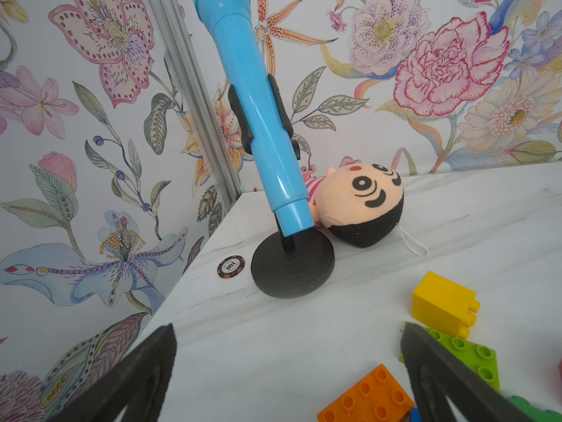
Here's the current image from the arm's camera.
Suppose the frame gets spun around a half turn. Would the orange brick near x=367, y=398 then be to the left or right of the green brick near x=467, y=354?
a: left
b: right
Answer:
b
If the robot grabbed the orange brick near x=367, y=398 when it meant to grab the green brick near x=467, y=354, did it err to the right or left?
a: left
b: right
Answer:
a
